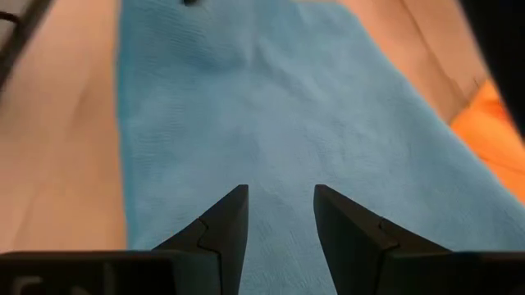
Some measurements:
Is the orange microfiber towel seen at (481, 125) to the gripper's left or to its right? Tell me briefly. Easy: right.
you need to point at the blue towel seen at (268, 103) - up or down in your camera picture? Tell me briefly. In the picture, up.
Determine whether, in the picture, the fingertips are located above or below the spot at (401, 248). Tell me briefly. The fingertips appear above the spot at (401, 248) in the picture.
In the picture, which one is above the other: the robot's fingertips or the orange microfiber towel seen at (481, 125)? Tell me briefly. In the picture, the orange microfiber towel seen at (481, 125) is above the robot's fingertips.
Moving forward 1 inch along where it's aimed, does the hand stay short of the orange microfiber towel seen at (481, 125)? Yes
